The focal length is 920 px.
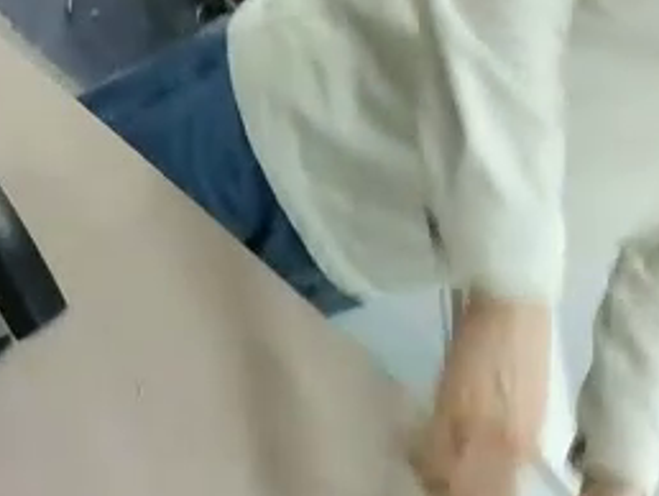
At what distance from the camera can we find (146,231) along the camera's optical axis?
0.60 meters

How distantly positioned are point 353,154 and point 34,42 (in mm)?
1181

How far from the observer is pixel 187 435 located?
575mm

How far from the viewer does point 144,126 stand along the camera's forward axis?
31.62 inches

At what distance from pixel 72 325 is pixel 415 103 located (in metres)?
0.36

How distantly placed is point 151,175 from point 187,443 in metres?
0.19

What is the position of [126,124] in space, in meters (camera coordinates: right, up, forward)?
(-0.179, 0.114, 0.811)

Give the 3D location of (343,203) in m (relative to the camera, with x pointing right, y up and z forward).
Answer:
(0.013, 0.040, 0.812)

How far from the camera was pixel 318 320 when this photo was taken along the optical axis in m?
0.82

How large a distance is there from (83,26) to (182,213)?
139.0 cm

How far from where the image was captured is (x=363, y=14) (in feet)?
2.41

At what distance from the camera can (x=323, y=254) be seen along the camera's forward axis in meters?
0.84

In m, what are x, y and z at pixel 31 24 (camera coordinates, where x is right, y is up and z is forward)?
(-0.577, 0.460, 1.746)

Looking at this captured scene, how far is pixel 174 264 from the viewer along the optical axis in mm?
625

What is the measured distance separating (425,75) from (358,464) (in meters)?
0.38

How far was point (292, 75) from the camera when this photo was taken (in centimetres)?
76.4

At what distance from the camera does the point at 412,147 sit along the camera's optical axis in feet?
2.50
